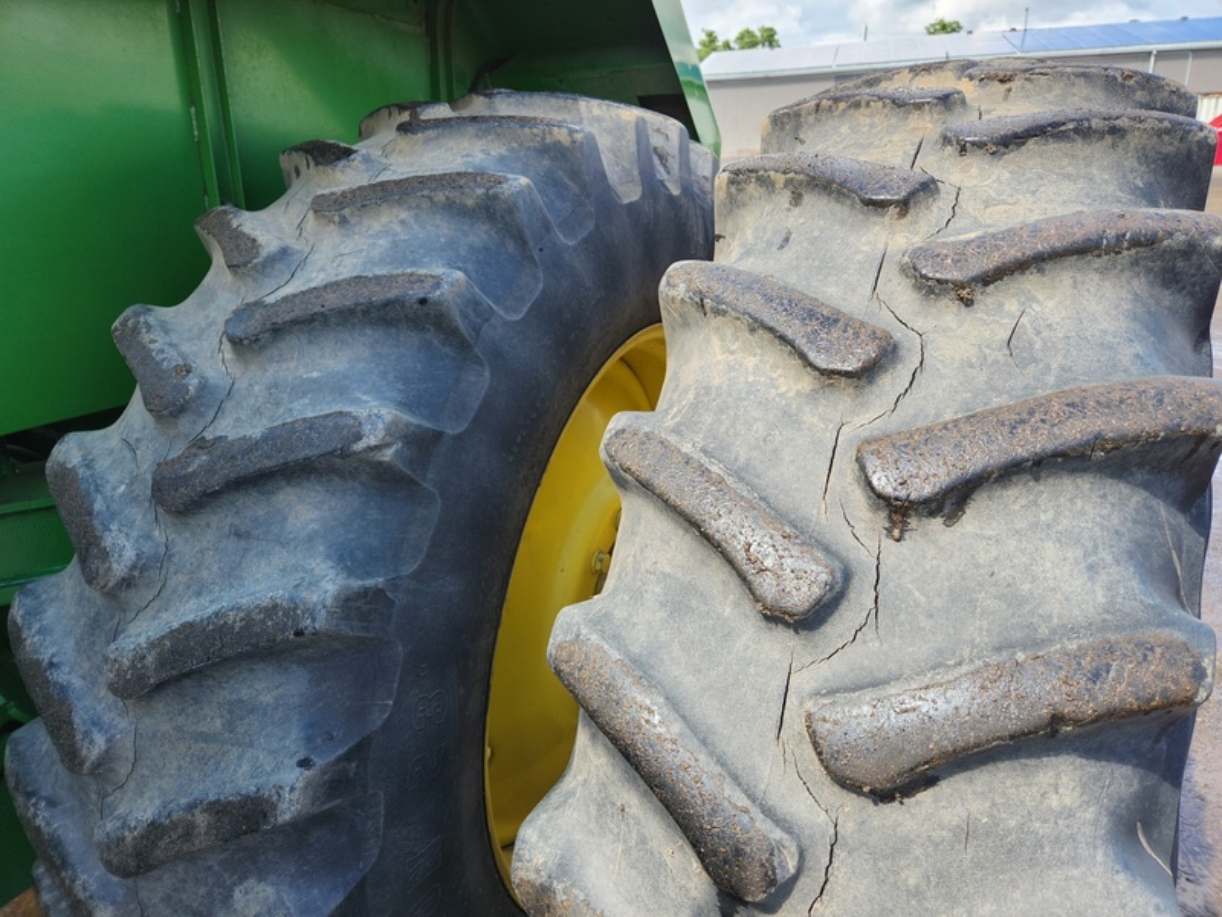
The Euclidean distance from the dirt caked tread block at (237, 631) to the yellow wheel rim at (549, 587) measures 0.5 m.
The Euclidean distance from pixel (75, 742) to pixel (969, 263) measures 0.9 m.
The Euclidean distance from pixel (371, 686) to pixel (1106, 495) measures 0.7 m.
The distance between the lens and the yellow wheel rim is 1.7 m.
In camera coordinates, the dirt caked tread block at (237, 631) has a depth of 1.3 m.
The estimated depth of pixel (969, 263) from the camera is 1.3 m.
Looking through the camera, pixel (75, 742) is about 1.4 m away.
The range from the camera to pixel (371, 686) is 1.4 m.
